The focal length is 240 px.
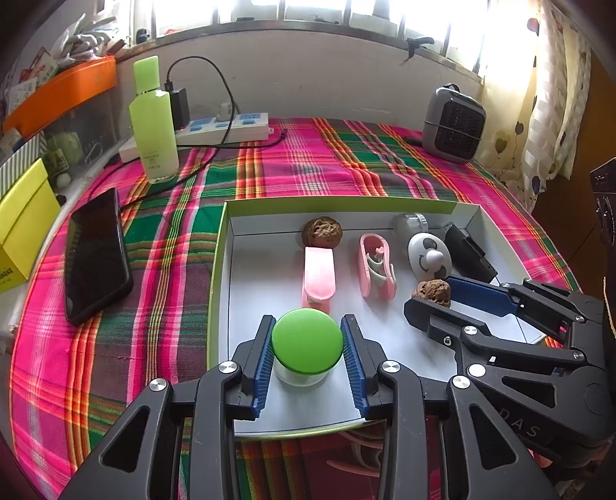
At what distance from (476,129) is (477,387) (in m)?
0.43

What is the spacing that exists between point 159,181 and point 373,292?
0.26 metres

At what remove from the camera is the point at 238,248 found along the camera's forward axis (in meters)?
0.17

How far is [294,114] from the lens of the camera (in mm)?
459

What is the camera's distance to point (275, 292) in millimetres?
152

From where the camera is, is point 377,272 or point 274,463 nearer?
point 274,463

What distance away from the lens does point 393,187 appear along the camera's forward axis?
0.25 m

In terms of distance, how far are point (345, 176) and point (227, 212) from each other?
14.4 centimetres

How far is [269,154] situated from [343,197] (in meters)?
0.16

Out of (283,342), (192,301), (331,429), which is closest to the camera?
(331,429)

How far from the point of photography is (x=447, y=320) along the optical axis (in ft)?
0.35

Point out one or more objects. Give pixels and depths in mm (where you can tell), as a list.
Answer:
- white tray (225, 270)
- black charger (179, 102): 253 mm
- pink-and-green plaid cloth (308, 161): 275 mm

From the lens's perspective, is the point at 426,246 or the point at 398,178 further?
the point at 398,178

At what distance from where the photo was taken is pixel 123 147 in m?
0.26

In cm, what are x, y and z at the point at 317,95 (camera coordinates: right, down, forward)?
(2.1, -37.0, 43.5)

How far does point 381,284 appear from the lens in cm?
15.3

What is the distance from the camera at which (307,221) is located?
0.18 meters

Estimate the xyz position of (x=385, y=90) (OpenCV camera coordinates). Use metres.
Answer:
(0.185, -0.408, 0.438)
